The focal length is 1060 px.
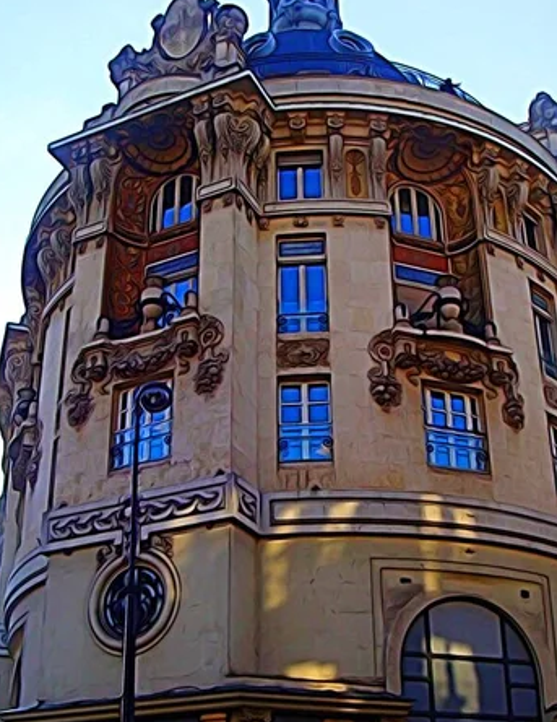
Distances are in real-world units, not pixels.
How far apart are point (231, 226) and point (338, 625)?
8.56 metres

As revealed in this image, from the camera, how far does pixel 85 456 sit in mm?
21490

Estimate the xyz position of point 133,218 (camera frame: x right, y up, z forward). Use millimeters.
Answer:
(-3383, 3323, 24930)

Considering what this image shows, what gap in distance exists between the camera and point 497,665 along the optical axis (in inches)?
768

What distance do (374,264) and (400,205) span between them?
8.45 ft

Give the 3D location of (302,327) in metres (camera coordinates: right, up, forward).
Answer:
(0.51, 0.69, 22.13)

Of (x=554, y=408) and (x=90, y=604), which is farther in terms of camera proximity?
(x=554, y=408)

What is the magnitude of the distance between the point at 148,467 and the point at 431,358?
6.12 metres

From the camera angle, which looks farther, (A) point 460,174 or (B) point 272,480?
(A) point 460,174

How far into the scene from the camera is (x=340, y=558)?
1944 cm

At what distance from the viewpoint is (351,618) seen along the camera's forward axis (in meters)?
19.0

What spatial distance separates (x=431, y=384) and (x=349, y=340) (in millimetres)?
1908

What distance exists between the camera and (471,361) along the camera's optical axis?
22.0 metres

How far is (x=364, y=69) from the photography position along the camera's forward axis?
28900 mm

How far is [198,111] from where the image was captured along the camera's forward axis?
78.1ft

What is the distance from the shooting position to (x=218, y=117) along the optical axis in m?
23.4

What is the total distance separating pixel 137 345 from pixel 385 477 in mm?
5855

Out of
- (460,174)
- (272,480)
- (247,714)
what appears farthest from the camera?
(460,174)

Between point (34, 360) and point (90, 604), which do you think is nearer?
point (90, 604)

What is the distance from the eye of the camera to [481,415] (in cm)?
2188

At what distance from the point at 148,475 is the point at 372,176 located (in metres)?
8.67

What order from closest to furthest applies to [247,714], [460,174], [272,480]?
1. [247,714]
2. [272,480]
3. [460,174]

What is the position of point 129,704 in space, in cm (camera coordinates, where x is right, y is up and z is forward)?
(-183, -421, 1285)
